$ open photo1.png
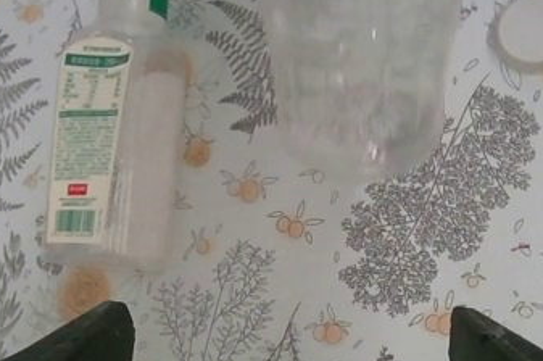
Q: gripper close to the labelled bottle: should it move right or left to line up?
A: left
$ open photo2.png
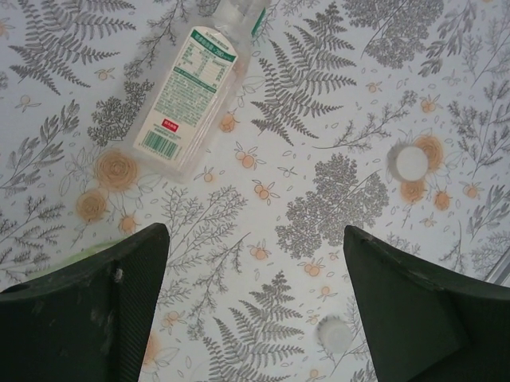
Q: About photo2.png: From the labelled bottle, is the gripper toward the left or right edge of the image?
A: right
